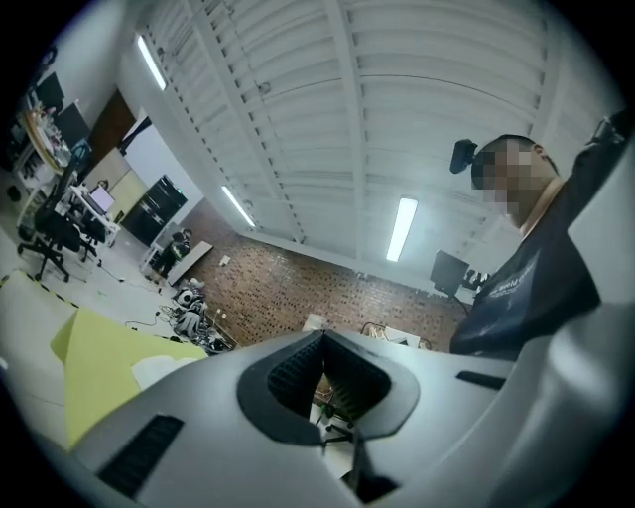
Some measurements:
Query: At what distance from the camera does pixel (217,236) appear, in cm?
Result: 464.8
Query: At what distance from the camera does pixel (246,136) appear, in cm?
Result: 165.5
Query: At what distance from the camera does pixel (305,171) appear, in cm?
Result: 207.9
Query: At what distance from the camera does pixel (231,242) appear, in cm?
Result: 429.7
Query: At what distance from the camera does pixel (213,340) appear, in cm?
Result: 188.1
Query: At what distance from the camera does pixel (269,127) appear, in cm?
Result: 162.9
